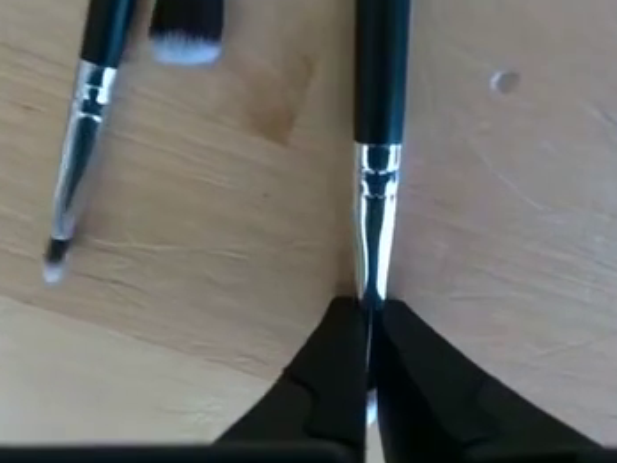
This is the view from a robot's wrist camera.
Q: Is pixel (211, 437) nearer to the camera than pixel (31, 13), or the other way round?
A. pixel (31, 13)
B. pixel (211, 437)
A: A.
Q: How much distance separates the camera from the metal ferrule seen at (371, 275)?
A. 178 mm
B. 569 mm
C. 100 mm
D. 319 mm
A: C.
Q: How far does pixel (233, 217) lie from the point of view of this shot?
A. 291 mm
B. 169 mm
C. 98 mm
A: C.
